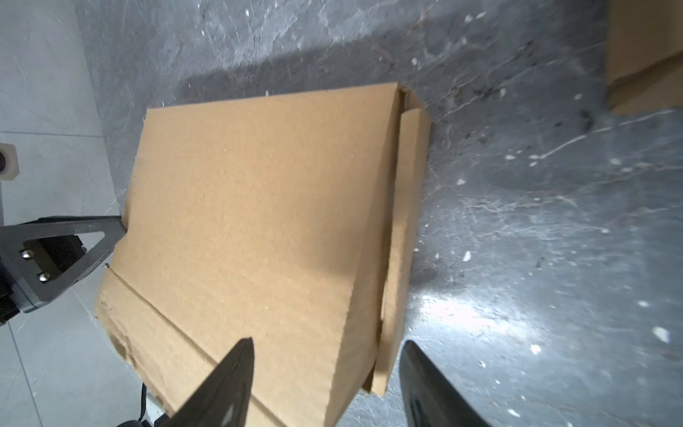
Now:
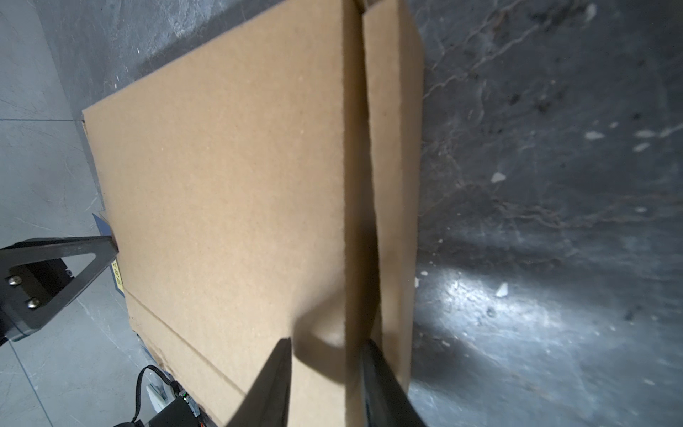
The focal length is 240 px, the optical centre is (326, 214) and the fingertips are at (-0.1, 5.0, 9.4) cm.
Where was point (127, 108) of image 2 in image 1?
[202, 116]
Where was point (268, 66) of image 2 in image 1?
[339, 115]
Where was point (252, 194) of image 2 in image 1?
[299, 190]
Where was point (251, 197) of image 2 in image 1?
[298, 193]
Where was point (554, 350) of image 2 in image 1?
[500, 294]
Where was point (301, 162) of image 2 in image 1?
[347, 174]
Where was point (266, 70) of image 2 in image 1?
[337, 117]
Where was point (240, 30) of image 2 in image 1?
[325, 92]
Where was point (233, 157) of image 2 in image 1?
[292, 164]
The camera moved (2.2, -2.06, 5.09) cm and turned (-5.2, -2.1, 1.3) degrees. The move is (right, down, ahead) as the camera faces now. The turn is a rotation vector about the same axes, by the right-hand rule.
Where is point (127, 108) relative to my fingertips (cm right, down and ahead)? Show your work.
In image 1: (202, 116)
Lens distortion: small
Corrected for the turn = (202, 116) rotated by (5.2, 2.1, -1.3) degrees = (206, 95)
Shift in x = 206 - 127 = 79 px
Pixels from centre = 206 - 326 = -120 px
Depth = (focal length * move right - pixels from centre * move ahead) / shift = (240 * 2.2 - (-120) * 5.09) / 79 = (528 - (-610.8)) / 79 = 1138.8 / 79 = 14.4 cm
Right of the camera ~ -11.9 cm
Down from the camera ~ -6.0 cm
From the fingertips = (right, down, depth) - fingertips = (-11.9, -6.0, 14.4) - (-0.1, 5.0, 9.4) = (-11.8, -11.0, 5.0) cm
Is that point where the fingertips would close? no
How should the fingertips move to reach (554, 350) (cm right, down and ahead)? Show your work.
In image 1: (500, 294)
Lens distortion: small
Corrected for the turn = (500, 294) rotated by (5.2, 2.1, -1.3) degrees = (511, 268)
Shift in y = 268 - 350 = -82 px
Pixels from centre = 268 - 214 = 54 px
Depth = (focal length * move down - pixels from centre * move ahead) / shift = (240 * (-2.06) - 54 * 5.09) / (-82) = (-494.4 - 274.86) / (-82) = -769.26 / (-82) = 9.4 cm
Right of the camera ~ 9.0 cm
Down from the camera ~ 5.0 cm
From the fingertips = (right, down, depth) - fingertips = (9.0, 5.0, 9.4) - (-0.1, 5.0, 9.4) = (9.1, 0.0, 0.0) cm
Is that point where the fingertips would close? no
